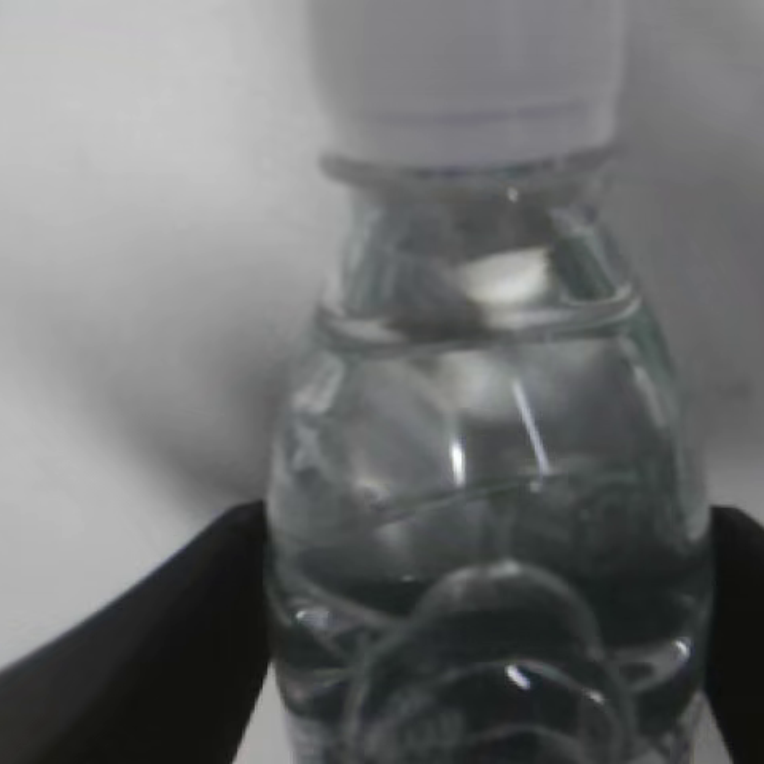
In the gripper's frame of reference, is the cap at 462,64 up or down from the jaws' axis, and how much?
Up by 2.8 in
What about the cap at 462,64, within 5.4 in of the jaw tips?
Yes
